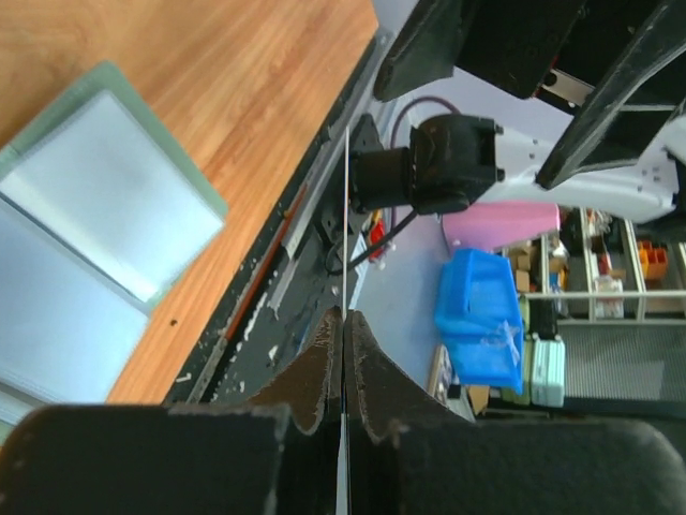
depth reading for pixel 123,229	228 mm.
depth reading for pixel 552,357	3913 mm.
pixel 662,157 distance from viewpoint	446 mm.
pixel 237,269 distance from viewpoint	330 mm.
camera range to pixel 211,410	33 mm.
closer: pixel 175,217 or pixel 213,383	Pixel 175,217.
